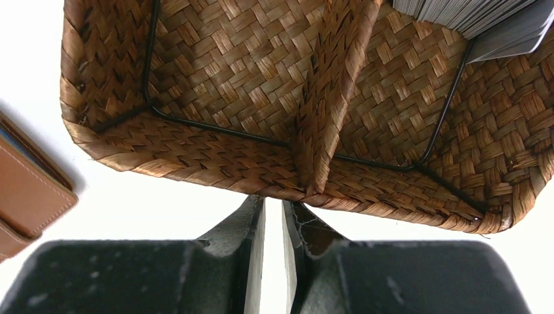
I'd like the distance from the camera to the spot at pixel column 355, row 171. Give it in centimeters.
15.8
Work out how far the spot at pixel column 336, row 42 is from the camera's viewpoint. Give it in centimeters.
12.3
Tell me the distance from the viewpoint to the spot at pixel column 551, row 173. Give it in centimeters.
11.3
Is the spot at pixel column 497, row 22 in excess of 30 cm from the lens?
No.
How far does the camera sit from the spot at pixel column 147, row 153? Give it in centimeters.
11.1
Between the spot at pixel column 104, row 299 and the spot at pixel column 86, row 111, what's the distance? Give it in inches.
3.9
